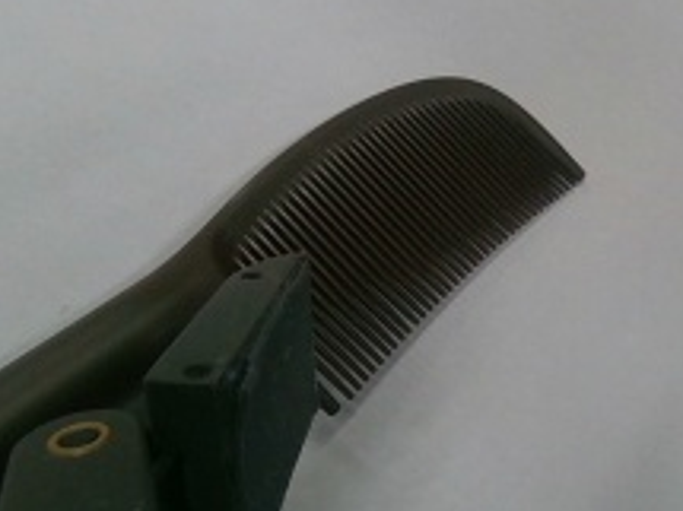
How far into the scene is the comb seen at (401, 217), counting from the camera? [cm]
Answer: Around 16.9 cm
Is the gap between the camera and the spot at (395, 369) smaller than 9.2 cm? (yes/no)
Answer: No
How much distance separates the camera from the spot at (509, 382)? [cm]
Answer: Around 15.6 cm
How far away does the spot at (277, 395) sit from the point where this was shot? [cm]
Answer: Around 8.5 cm
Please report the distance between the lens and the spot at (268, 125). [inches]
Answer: Around 7.1 in
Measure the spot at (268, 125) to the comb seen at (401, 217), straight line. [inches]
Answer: Around 1.7 in
